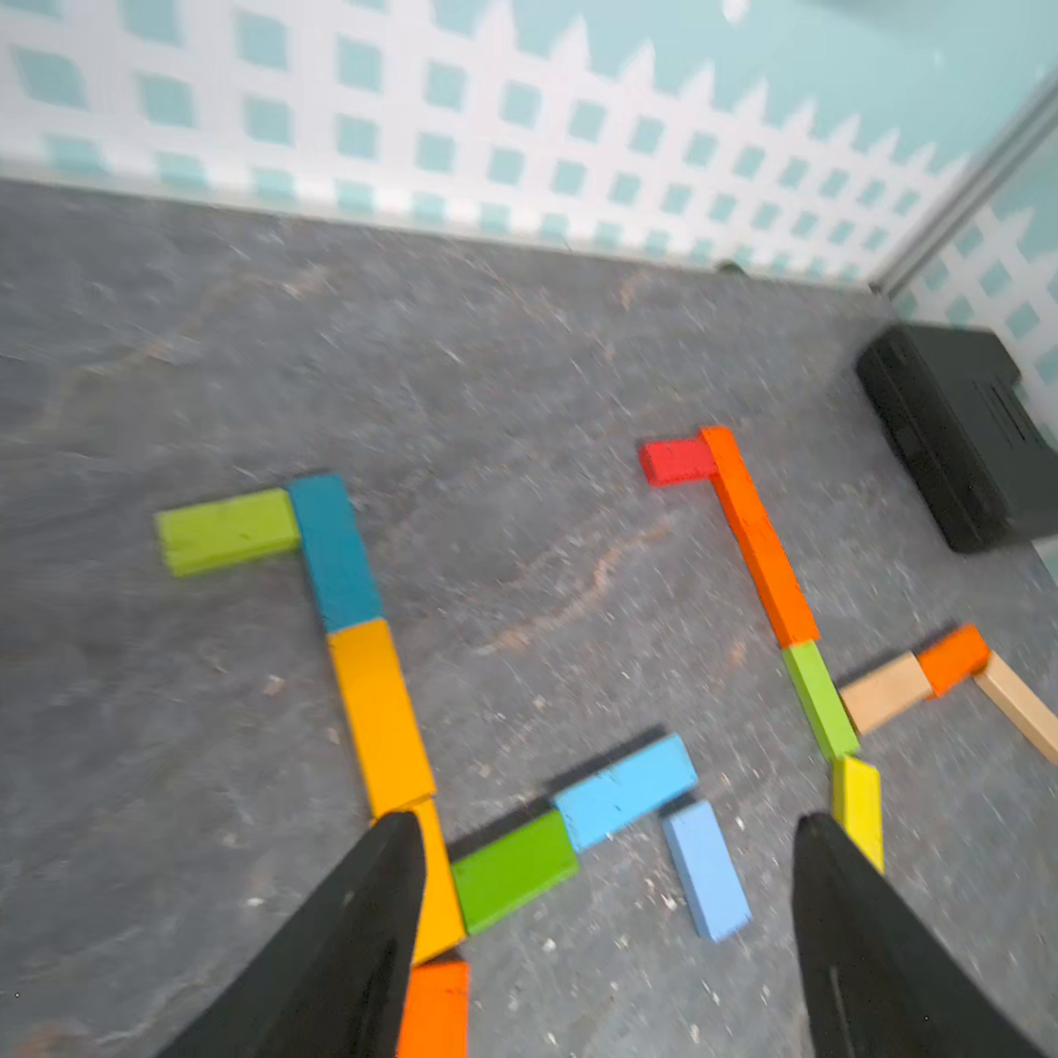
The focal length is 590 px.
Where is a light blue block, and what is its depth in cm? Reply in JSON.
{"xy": [605, 802], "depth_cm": 32.5}
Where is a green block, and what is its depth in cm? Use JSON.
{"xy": [517, 868], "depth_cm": 29.4}
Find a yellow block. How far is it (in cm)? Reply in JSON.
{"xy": [363, 651], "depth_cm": 31.3}
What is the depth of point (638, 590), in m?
0.416
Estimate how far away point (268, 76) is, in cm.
40.4
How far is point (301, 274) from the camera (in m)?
0.426
